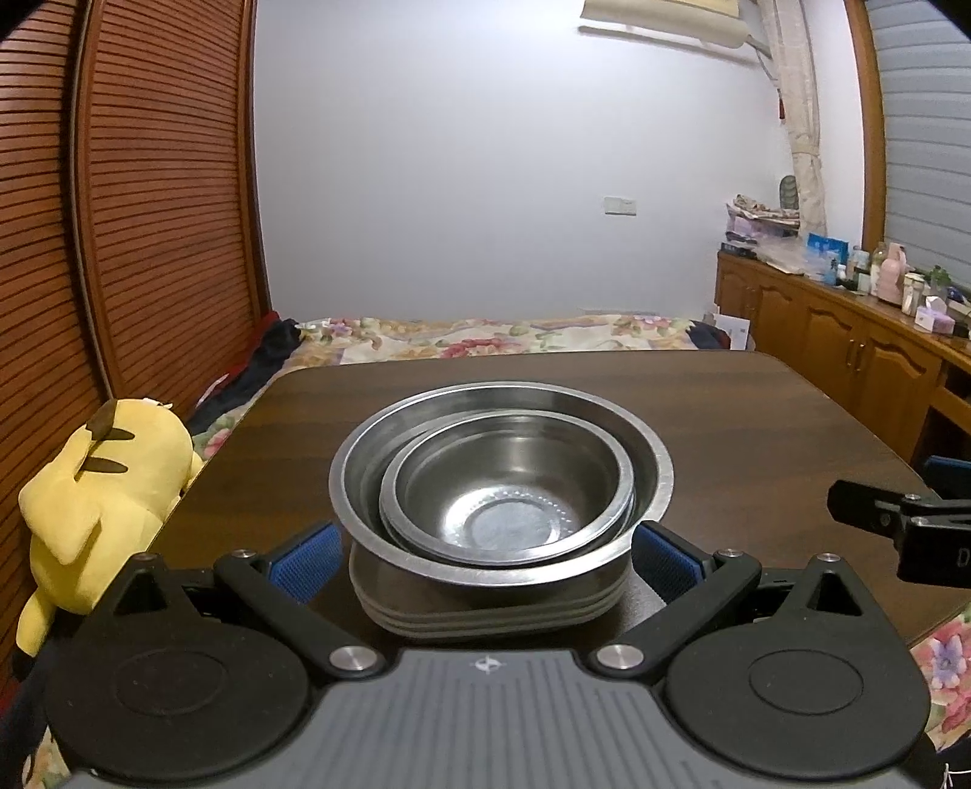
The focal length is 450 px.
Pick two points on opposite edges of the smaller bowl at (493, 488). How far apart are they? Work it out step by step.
Actual size ≈ 13.4 cm
Opposite edges: (381, 488), (633, 488)
Size in pixels = 633 − 381 = 252 px
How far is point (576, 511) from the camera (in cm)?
26.7
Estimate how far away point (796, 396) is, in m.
0.456
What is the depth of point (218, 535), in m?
0.283
